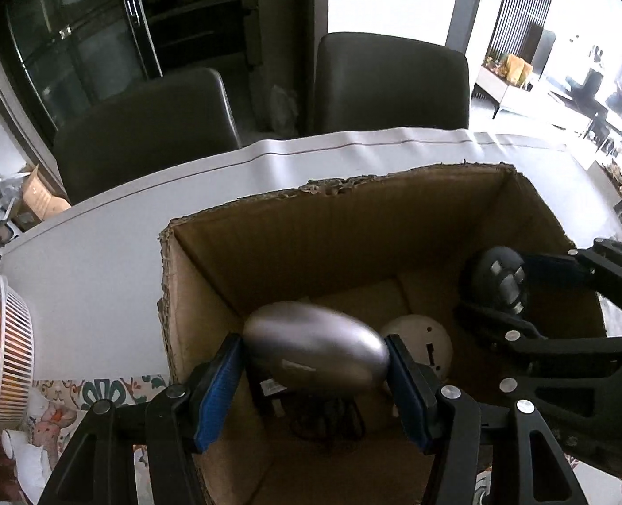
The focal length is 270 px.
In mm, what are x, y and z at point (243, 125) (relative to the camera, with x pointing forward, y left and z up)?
(1540, 418, 797)

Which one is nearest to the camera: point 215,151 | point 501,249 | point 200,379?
point 200,379

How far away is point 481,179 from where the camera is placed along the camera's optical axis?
156 mm

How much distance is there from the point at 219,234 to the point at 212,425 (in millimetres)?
97

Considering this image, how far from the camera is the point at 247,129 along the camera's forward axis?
1.51m

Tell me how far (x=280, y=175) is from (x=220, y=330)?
23.9 cm

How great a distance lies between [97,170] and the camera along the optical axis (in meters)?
0.37

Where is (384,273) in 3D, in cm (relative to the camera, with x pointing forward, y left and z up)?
(24.8, -6.9, -1.9)

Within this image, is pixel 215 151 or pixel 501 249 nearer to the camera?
pixel 501 249

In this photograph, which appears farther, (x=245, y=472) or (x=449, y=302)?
(x=449, y=302)

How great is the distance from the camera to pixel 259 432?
166mm

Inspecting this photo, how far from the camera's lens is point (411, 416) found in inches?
2.75

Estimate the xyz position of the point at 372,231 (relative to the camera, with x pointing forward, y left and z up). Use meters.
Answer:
(0.179, -0.041, 0.014)

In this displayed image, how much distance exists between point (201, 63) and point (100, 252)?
9.632ft

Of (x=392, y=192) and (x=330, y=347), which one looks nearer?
(x=330, y=347)

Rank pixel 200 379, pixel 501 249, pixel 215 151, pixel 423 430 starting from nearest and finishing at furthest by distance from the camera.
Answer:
pixel 423 430, pixel 200 379, pixel 501 249, pixel 215 151

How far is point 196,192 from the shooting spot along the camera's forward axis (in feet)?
1.12

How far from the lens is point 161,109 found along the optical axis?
0.34 metres

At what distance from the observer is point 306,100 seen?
1.32 metres

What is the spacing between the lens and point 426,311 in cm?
24.4

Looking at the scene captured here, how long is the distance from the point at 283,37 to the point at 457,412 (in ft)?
4.74

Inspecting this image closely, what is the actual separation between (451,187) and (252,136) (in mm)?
1537
